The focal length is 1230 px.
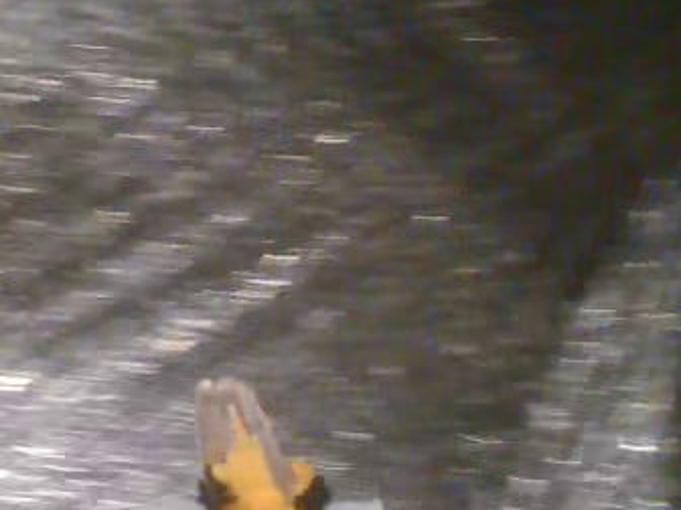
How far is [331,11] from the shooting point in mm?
296

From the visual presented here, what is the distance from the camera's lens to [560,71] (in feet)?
1.055

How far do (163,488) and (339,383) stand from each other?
0.052 m

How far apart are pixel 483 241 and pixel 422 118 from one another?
0.123 feet

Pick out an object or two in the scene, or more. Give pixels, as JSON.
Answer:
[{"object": "plug", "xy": [234, 421]}]

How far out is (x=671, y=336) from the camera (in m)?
0.357

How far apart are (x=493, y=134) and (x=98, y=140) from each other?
0.334 ft

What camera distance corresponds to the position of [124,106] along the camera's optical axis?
28.3 cm

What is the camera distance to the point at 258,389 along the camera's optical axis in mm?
309

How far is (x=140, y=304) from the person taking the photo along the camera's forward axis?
11.53 inches

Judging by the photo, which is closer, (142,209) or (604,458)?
(142,209)

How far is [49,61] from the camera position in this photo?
0.897ft

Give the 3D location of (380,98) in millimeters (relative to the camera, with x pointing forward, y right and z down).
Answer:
(307, 10, -39)

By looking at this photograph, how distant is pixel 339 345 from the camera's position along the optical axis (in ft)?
1.036

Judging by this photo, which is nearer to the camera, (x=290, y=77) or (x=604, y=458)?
(x=290, y=77)

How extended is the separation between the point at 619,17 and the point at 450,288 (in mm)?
82

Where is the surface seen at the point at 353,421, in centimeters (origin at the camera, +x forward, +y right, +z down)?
(32.1, 0.3, 4.4)
